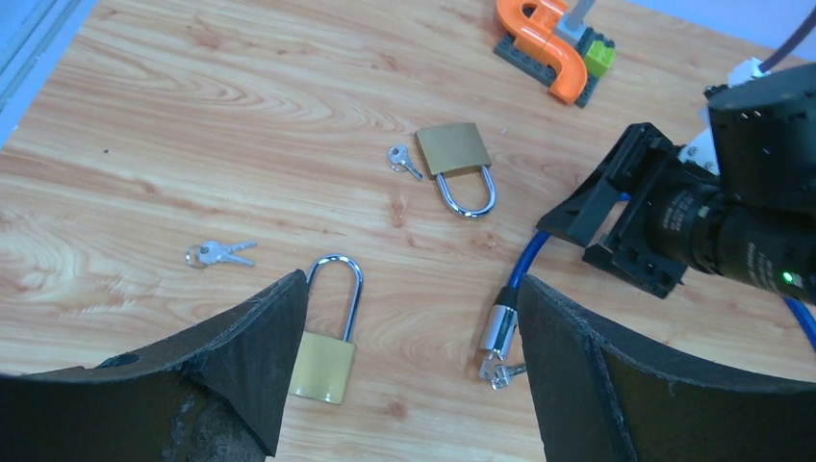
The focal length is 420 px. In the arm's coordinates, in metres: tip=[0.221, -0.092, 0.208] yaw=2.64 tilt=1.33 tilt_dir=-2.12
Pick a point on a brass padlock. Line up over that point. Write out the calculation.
Brass padlock: at (324, 360)
Going straight down, the gripper lands at: (357, 361)
Error right in the picture ≈ -0.025 m
Error up in the picture ≈ -0.002 m
Picture right, in the arm's axes = (cos(yaw), sin(yaw)) = (cos(2.64), sin(2.64)) = (-0.877, 0.481)
Picture up, in the arm's axes = (-sin(yaw), cos(yaw)) = (-0.481, -0.877)
Move = error right × picture right + error up × picture up = -0.025 × (-0.877, 0.481) + (-0.002) × (-0.481, -0.877) = (0.023, -0.010) m
Goal = tip + move = (0.221, -0.092) + (0.023, -0.010) = (0.244, -0.102) m
Length of the move = √(0.023² + (-0.010)²) = 0.025 m
Lined up before the move (within 0.02 m)? 0.025 ≥ 0.02, so no
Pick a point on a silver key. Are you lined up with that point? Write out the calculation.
Silver key: at (397, 153)
Going straight down, the gripper lands at: (357, 361)
Error right in the picture ≈ 0.027 m
Error up in the picture ≈ 0.197 m
Picture right, in the arm's axes = (cos(yaw), sin(yaw)) = (cos(2.64), sin(2.64)) = (-0.877, 0.481)
Picture up, in the arm's axes = (-sin(yaw), cos(yaw)) = (-0.481, -0.877)
Move = error right × picture right + error up × picture up = 0.027 × (-0.877, 0.481) + 0.197 × (-0.481, -0.877) = (-0.118, -0.160) m
Goal = tip + move = (0.221, -0.092) + (-0.118, -0.160) = (0.103, -0.252) m
Length of the move = √((-0.118)² + (-0.160)²) = 0.199 m
Lined up (within 0.02 m)? 0.199 ≥ 0.02, so no
